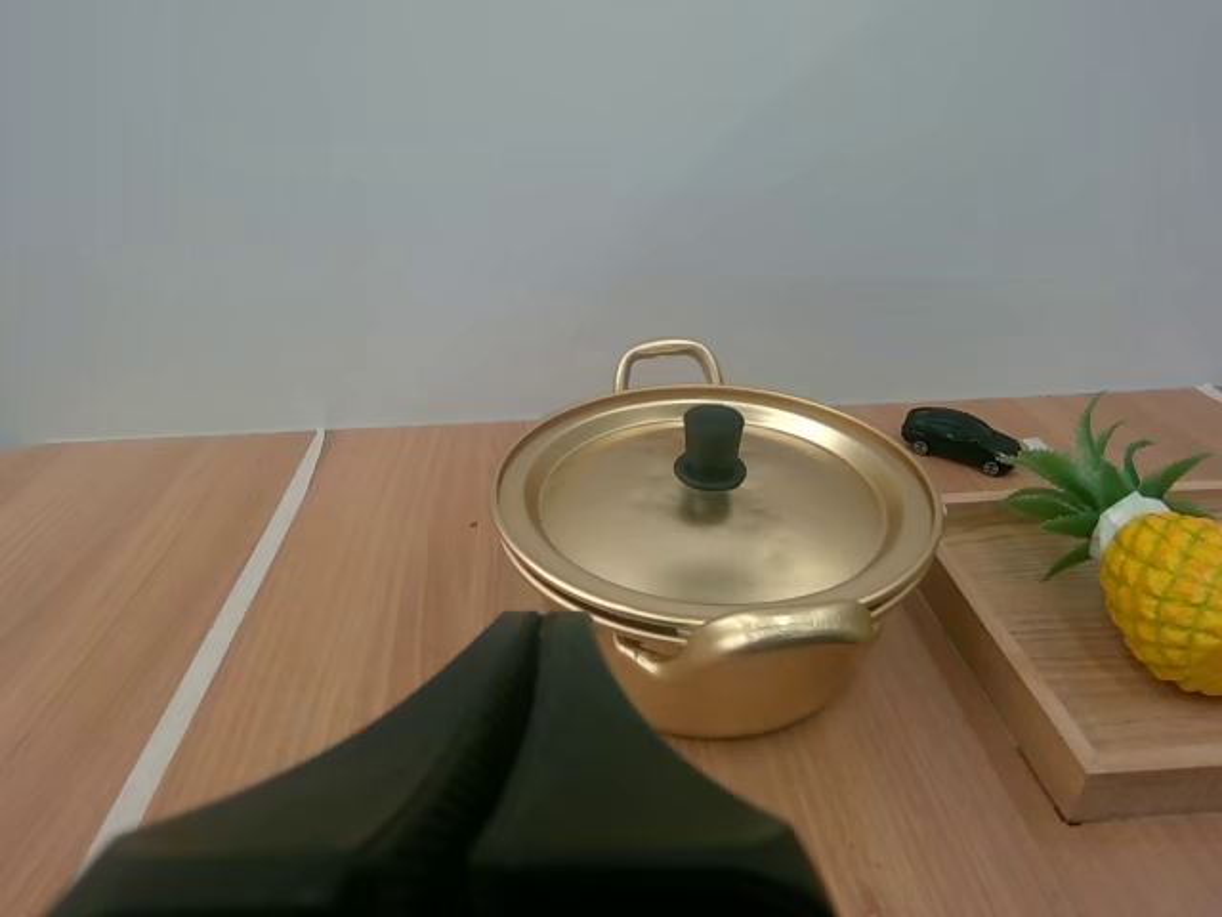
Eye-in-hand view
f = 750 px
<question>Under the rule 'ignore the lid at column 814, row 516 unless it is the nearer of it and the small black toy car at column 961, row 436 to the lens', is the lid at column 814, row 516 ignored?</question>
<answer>no</answer>
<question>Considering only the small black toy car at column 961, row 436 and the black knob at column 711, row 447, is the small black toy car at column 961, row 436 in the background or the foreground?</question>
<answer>the background</answer>
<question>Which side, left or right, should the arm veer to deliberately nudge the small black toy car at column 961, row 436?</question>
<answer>right</answer>
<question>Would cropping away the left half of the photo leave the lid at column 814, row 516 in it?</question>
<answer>yes</answer>
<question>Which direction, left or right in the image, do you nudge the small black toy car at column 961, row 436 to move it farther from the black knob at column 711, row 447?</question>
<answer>right</answer>
